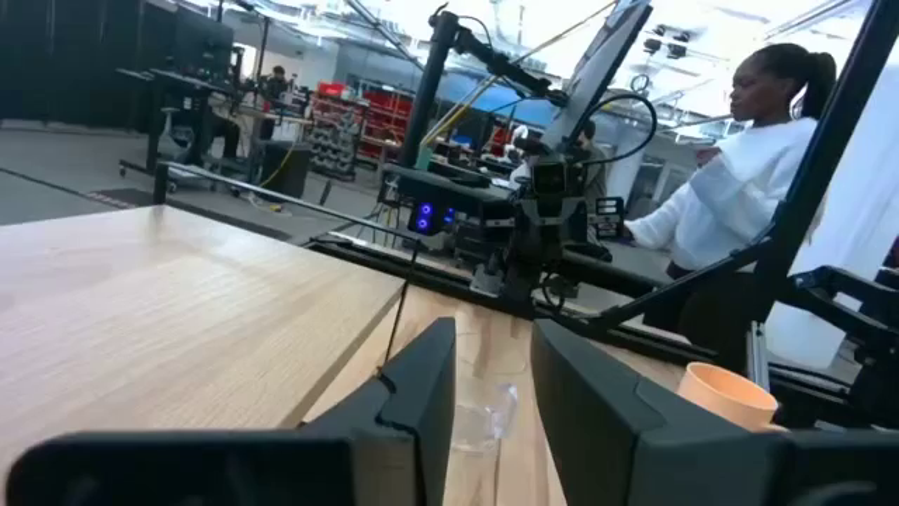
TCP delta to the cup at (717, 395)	0.24 meters right, 0.22 meters down, 0.27 meters forward
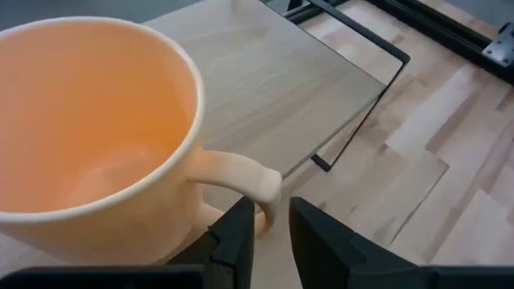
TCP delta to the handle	0.02 meters left, 0.02 meters up, 0.01 meters back
